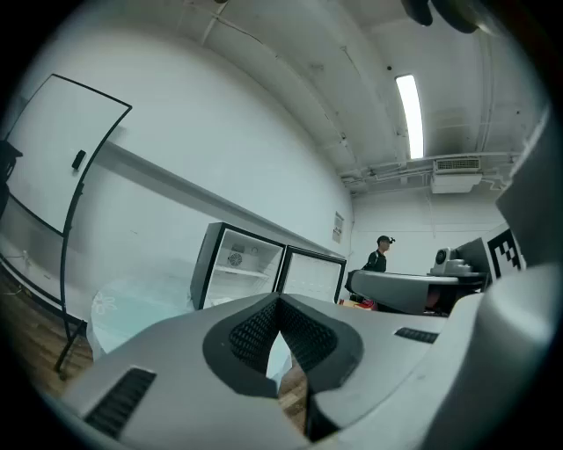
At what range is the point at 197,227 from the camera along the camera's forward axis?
3.373ft

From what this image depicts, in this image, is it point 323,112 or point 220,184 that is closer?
point 220,184

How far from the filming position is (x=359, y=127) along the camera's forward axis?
167.8cm

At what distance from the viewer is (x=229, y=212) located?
4.026 ft

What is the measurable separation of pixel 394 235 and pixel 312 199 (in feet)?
7.147

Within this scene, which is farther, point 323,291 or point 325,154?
point 325,154

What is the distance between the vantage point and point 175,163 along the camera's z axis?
77.5cm

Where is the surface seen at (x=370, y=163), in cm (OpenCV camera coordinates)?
(182.2, -125.7, 228.0)

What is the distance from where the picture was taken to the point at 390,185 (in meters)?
2.614

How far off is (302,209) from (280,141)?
3.044 ft

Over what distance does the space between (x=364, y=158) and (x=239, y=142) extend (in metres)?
2.375

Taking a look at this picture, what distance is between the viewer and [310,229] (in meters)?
1.900

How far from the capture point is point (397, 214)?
8.125 ft

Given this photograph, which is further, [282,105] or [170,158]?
[282,105]

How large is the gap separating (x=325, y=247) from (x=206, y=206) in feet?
6.215

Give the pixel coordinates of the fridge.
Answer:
(235, 269)

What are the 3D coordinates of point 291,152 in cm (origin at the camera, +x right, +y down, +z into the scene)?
(13.2, -97.9, 165.1)

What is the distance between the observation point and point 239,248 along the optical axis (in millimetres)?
849
